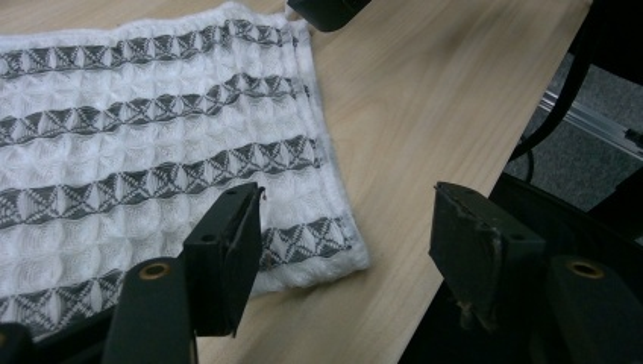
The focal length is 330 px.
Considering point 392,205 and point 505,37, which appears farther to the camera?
point 505,37

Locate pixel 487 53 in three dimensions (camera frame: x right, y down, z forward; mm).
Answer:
(91, -70, 179)

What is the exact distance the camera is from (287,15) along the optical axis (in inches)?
6.75

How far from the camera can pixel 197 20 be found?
159 mm

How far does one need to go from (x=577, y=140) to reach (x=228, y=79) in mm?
1009

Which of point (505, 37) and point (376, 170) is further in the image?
point (505, 37)

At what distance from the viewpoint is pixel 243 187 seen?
0.091 meters

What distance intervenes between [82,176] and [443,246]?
0.125 meters

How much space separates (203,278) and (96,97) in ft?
0.374

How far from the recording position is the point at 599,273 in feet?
0.200

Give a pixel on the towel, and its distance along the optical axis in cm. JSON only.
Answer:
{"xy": [150, 152], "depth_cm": 12.5}

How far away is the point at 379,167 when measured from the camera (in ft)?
0.461

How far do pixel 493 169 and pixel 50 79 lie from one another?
0.640ft

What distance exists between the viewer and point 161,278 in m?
0.060

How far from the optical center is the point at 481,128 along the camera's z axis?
15.6cm

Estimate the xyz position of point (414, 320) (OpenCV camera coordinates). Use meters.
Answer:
(0.032, 0.048, 0.114)

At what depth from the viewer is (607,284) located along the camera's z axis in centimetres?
5.8

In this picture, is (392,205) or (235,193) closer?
(235,193)
